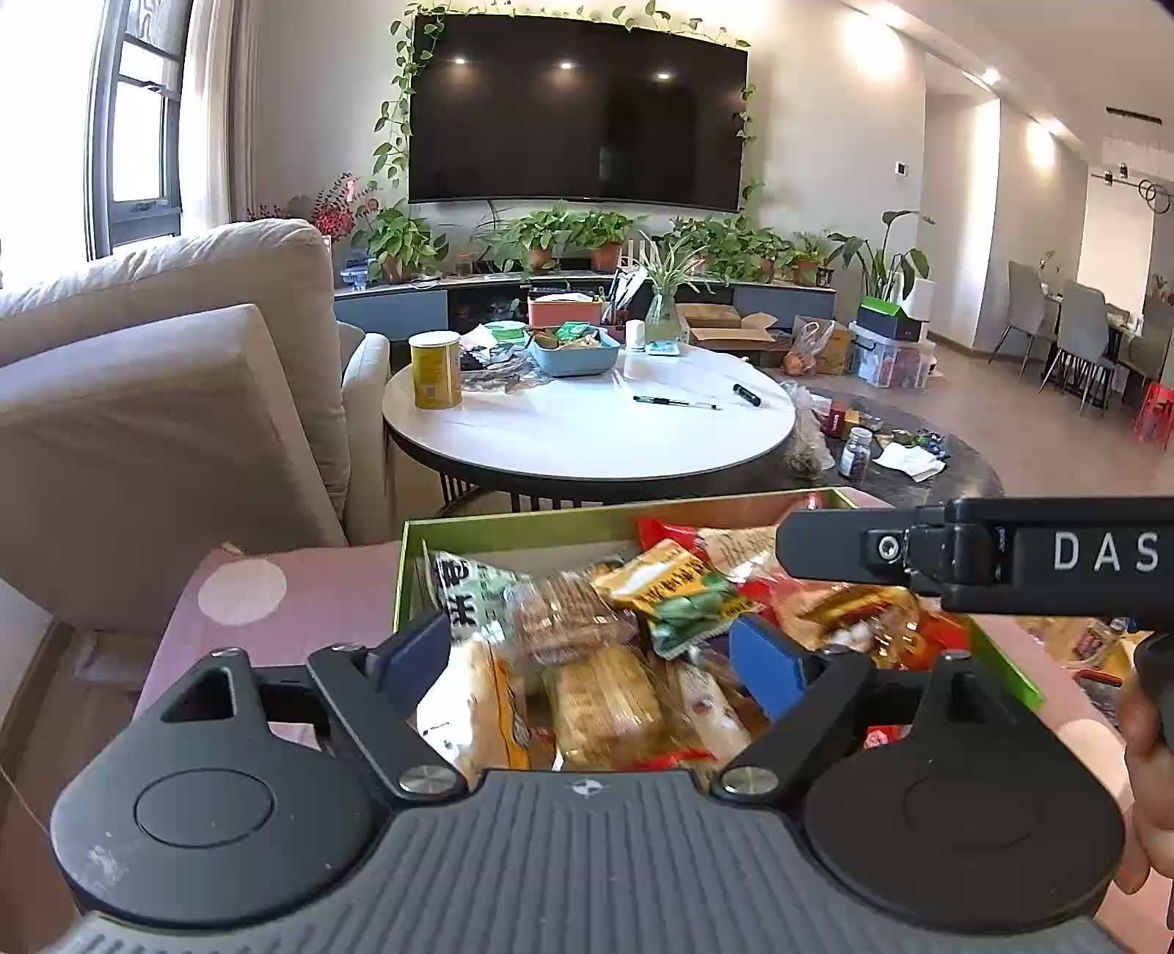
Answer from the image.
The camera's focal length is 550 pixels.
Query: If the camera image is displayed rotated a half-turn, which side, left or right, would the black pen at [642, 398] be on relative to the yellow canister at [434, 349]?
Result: left
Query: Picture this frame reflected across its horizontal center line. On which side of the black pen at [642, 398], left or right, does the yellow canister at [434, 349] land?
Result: left
